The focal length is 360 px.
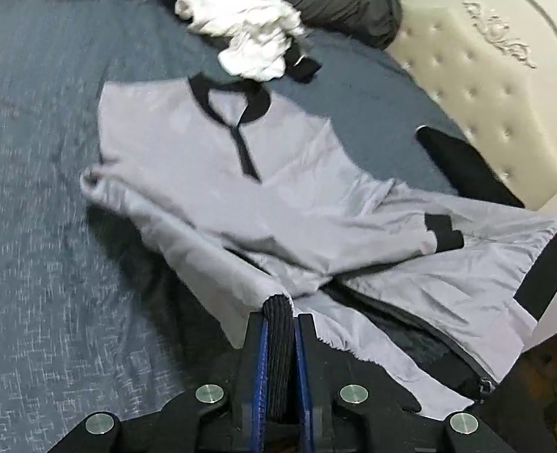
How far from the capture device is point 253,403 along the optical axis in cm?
7.6

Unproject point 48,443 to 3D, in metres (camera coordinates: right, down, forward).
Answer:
(-0.198, 0.188, 0.216)

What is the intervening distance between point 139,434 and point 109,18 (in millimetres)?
892

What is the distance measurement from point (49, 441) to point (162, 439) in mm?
272

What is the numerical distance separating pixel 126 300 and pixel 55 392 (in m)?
0.12

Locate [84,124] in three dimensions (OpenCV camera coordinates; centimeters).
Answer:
(-28.6, -14.9, 45.5)

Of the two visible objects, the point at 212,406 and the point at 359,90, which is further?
the point at 359,90

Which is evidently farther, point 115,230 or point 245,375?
point 115,230

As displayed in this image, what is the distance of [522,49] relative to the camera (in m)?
0.84

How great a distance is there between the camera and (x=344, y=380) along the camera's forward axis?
8.5 centimetres

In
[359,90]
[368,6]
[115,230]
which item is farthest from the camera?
[368,6]

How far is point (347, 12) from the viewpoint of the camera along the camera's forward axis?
3.786 ft

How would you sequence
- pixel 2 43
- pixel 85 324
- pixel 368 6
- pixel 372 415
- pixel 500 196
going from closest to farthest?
pixel 372 415 → pixel 85 324 → pixel 2 43 → pixel 500 196 → pixel 368 6

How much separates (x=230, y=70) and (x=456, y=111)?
815 millimetres

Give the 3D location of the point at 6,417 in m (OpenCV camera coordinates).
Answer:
(-0.238, 0.167, 0.209)

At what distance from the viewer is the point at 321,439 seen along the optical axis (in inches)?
2.60

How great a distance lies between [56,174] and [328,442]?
1.478 feet

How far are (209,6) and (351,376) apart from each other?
3.019ft

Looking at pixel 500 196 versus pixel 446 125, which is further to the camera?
pixel 446 125

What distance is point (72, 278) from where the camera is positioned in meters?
0.33

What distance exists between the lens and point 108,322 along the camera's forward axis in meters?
0.32

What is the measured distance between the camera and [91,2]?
0.68 m

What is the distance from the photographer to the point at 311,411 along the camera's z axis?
0.07m
